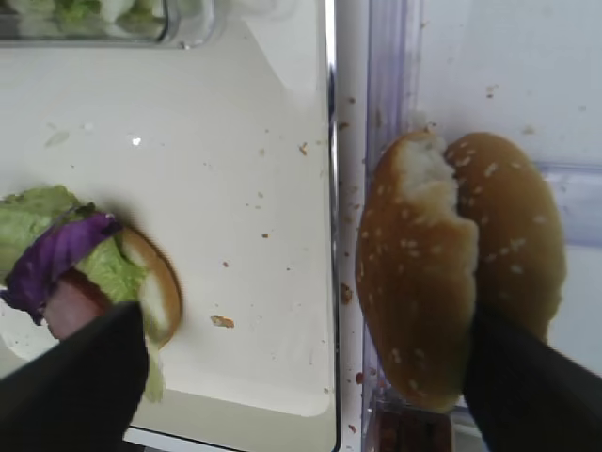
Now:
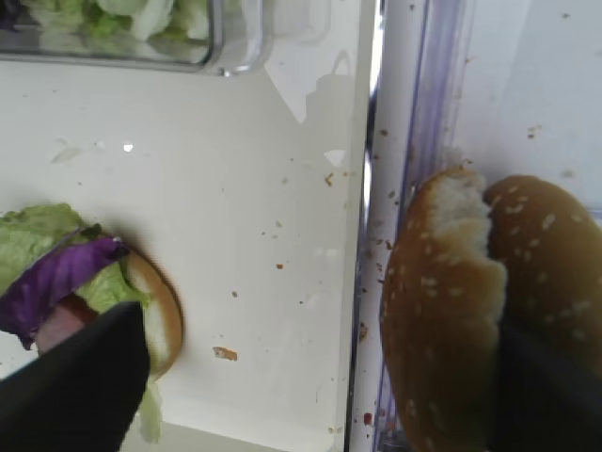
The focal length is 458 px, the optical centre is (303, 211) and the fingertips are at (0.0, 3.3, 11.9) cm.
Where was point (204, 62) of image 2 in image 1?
[162, 37]
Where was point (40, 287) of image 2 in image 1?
[42, 263]
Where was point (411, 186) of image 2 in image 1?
[380, 152]
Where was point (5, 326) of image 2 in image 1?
[15, 303]
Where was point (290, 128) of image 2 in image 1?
[260, 100]
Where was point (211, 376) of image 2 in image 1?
[210, 344]
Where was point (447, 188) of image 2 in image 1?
[411, 152]
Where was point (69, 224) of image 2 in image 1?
[64, 204]
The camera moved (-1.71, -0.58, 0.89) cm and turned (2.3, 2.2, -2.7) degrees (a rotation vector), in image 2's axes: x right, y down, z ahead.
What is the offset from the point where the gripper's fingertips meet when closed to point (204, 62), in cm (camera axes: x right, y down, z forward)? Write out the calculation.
Same point in image 1: (162, 37)
Lens distortion: small
Without the rotation = (162, 37) rotated by (-2.3, -2.2, 2.7) degrees = (153, 49)
Parallax in x = 153 - 204 = -51 px
Pixels from centre = 153 - 303 = -150 px
Depth = (focal length * move right - pixels from centre * move ahead) / parallax = (458 * (-1.71) - (-150) * 0.89) / (-51) = (-783.18 - (-133.5)) / (-51) = -649.68 / (-51) = 12.7 cm
Right of the camera = (x - centre x) * depth / focal length = (204 - 303) * 12.7 / 458 = -2.7 cm
Down from the camera = (y - centre y) * depth / focal length = (62 - 211) * 12.7 / 458 = -4.1 cm
Offset = (right, down, depth) - fingertips = (-2.7, -4.1, 12.7) - (0.0, 3.3, 11.9) = (-2.7, -7.4, 0.8) cm
Would closing now pinch that exact spot? no
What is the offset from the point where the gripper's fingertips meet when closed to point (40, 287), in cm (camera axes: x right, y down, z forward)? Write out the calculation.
Same point in image 1: (42, 263)
Lens distortion: small
Without the rotation = (42, 263) rotated by (-2.3, -2.2, 2.7) degrees = (14, 270)
Parallax in x = 14 - 40 = -26 px
Pixels from centre = 14 - 303 = -289 px
Depth = (focal length * move right - pixels from centre * move ahead) / parallax = (458 * (-1.71) - (-289) * 0.89) / (-26) = (-783.18 - (-257.21)) / (-26) = -525.97 / (-26) = 20.2 cm
Right of the camera: about -11.4 cm
Down from the camera: about 3.3 cm
Offset = (right, down, depth) - fingertips = (-11.4, 3.3, 20.2) - (0.0, 3.3, 11.9) = (-11.4, 0.0, 8.3) cm
Would closing now pinch that exact spot? no
